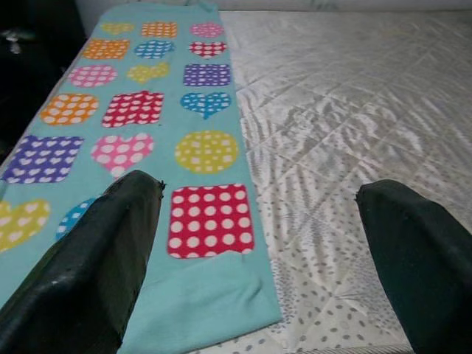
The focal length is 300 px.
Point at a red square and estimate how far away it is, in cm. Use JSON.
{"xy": [210, 217], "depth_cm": 50.1}
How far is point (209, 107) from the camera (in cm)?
73.4
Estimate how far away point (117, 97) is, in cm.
75.4
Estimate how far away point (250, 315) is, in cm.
38.4
